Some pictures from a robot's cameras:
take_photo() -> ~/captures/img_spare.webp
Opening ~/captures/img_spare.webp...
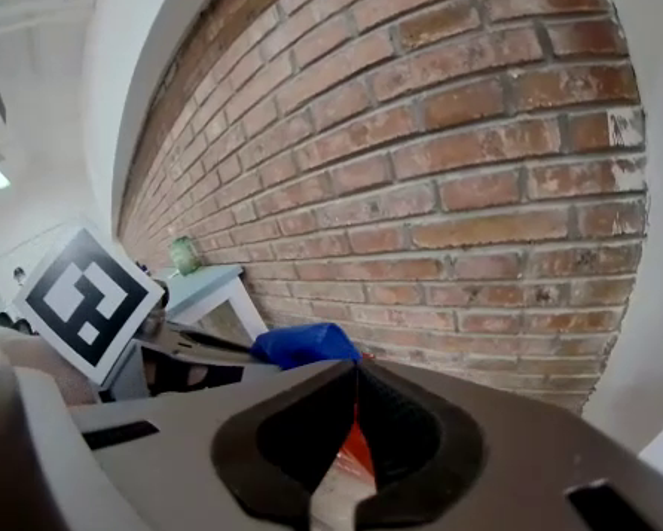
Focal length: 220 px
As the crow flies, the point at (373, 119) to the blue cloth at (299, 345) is 12.4 inches.
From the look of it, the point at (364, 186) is 14.1 inches from the camera.
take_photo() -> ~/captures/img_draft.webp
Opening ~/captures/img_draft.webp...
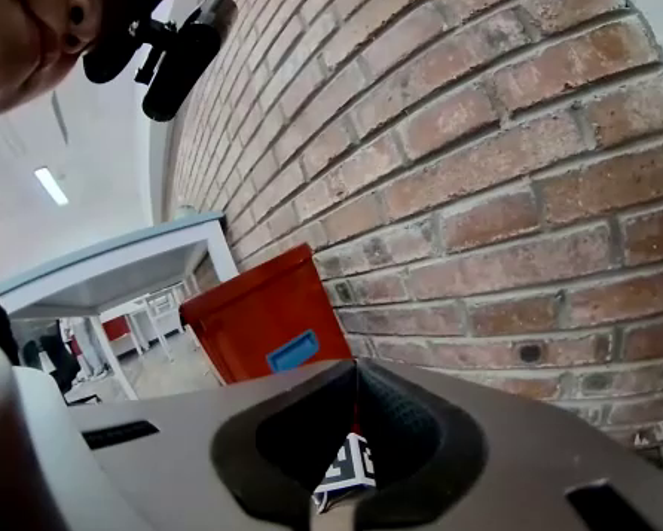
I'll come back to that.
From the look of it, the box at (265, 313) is 11.6 inches from the camera.
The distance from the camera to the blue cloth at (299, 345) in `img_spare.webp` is 6.9 inches.
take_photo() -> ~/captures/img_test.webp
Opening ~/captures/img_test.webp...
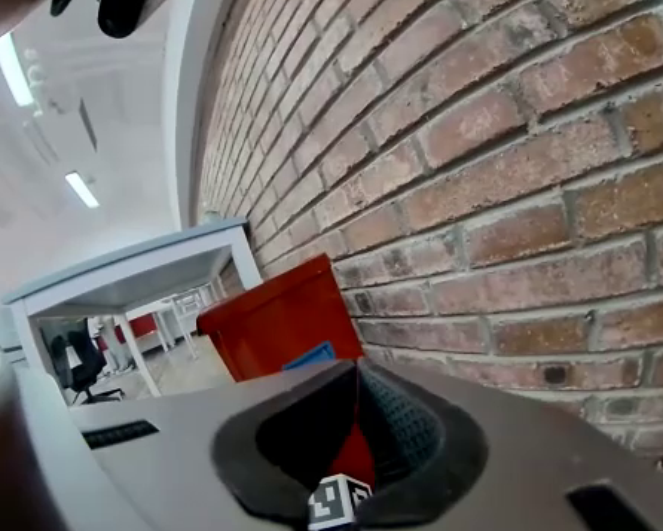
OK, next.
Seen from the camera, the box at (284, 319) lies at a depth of 11.7 inches.
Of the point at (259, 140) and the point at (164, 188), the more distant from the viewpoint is the point at (164, 188).
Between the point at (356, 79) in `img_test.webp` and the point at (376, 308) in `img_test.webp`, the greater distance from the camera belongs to the point at (376, 308) in `img_test.webp`.
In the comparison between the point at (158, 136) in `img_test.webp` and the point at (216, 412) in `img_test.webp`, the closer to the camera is the point at (216, 412) in `img_test.webp`.
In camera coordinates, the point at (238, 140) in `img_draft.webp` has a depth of 19.9 inches.
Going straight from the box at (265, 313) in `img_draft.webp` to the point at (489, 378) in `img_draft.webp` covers 12.6 inches.
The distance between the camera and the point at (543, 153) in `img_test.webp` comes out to 5.1 inches.
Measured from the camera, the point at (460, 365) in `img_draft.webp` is 11.1 inches away.
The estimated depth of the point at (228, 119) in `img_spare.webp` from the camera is 18.0 inches.
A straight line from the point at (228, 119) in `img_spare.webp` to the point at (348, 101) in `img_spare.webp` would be 13.2 inches long.
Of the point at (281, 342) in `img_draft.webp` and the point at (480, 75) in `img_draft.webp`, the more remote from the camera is the point at (281, 342) in `img_draft.webp`.
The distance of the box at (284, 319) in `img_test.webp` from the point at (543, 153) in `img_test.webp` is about 13.3 inches.
